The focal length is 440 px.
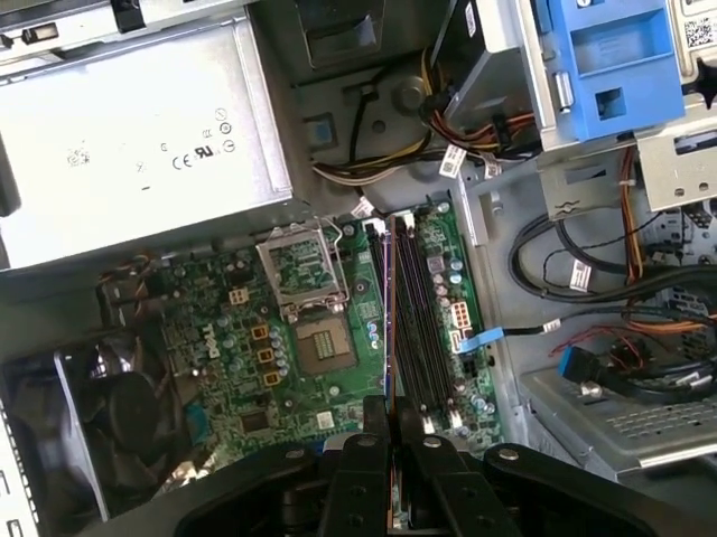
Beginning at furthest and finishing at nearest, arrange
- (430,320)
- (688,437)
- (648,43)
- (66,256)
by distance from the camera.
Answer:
1. (430,320)
2. (688,437)
3. (66,256)
4. (648,43)

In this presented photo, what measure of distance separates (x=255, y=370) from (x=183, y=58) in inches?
8.94

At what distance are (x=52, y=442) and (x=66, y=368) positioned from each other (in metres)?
0.036

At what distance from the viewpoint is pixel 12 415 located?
189mm

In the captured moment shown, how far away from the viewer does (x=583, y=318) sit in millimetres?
339

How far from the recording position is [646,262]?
1.109ft

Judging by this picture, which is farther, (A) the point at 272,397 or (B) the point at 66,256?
(A) the point at 272,397

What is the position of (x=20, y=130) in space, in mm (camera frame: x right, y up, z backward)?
(-145, 61, -187)

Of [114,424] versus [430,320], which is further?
[430,320]

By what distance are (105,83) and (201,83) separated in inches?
1.60

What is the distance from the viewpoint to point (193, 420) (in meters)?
0.333

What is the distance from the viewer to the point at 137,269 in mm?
282

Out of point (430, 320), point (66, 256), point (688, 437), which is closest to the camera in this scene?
point (66, 256)

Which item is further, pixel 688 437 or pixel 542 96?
pixel 688 437

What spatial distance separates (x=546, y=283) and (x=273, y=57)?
0.822 feet

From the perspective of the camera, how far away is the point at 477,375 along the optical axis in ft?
1.070

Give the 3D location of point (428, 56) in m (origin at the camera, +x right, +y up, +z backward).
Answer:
(0.046, 0.144, -0.293)

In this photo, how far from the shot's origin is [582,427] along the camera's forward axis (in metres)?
0.252

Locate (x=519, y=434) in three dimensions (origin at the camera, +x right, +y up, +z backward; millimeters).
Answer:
(128, -130, -353)

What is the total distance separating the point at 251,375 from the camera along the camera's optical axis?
1.117 feet

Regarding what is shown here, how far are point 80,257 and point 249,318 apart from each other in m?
0.143

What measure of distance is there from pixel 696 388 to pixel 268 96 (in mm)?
276

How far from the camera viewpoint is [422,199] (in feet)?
1.104
